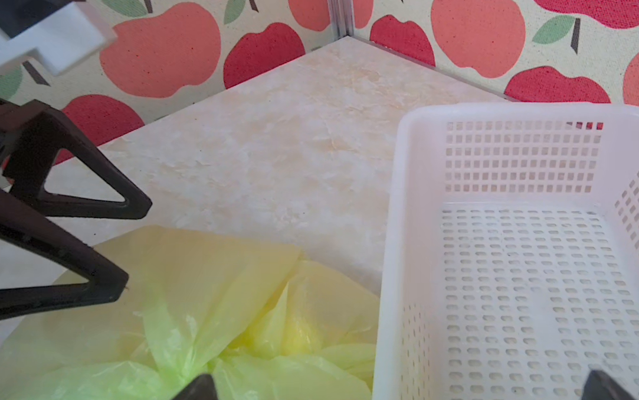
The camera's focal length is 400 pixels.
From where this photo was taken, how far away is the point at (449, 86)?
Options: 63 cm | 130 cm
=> 63 cm
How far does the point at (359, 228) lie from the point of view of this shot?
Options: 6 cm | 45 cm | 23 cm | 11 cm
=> 45 cm
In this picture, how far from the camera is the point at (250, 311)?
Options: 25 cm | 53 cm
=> 25 cm
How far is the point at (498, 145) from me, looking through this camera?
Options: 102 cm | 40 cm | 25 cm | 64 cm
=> 40 cm
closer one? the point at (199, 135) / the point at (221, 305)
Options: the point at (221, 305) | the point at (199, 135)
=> the point at (221, 305)
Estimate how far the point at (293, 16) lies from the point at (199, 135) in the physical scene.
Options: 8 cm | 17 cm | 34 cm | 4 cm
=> 34 cm
